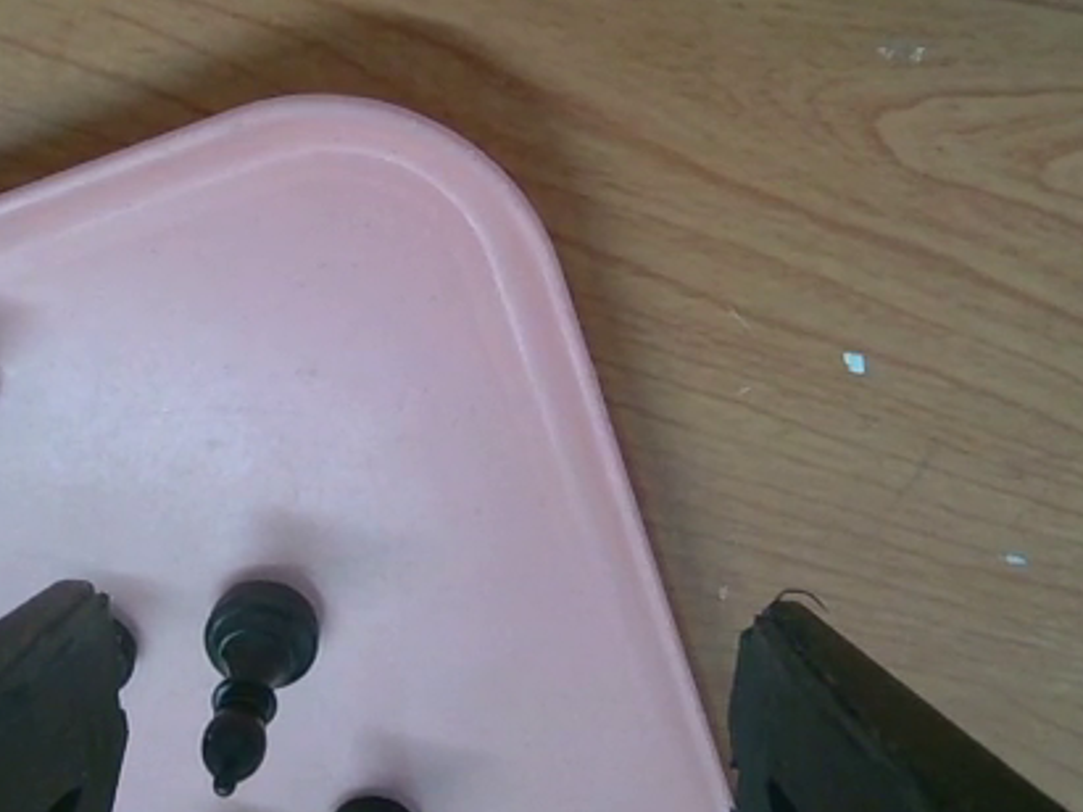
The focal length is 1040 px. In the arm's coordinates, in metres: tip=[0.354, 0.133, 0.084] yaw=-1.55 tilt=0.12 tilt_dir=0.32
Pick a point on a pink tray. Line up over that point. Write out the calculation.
Pink tray: at (277, 341)
Spot straight below the gripper: (454, 356)
Gap right in the picture ≈ -0.027 m
Gap up in the picture ≈ 0.003 m
Picture right, in the arm's axes = (cos(yaw), sin(yaw)) = (cos(-1.55), sin(-1.55)) = (0.021, -1.000)
Picture up, in the arm's axes = (-sin(yaw), cos(yaw)) = (1.000, 0.021)
Move = gap right × picture right + gap up × picture up = -0.027 × (0.021, -1.000) + 0.003 × (1.000, 0.021) = (0.002, 0.027) m
Target = tip + move = (0.354, 0.133) + (0.002, 0.027) = (0.356, 0.160) m
Distance to move = √(0.002² + 0.027²) = 0.027 m
Lined up before moving (within 0.02 m)? 0.027 ≥ 0.02, so no
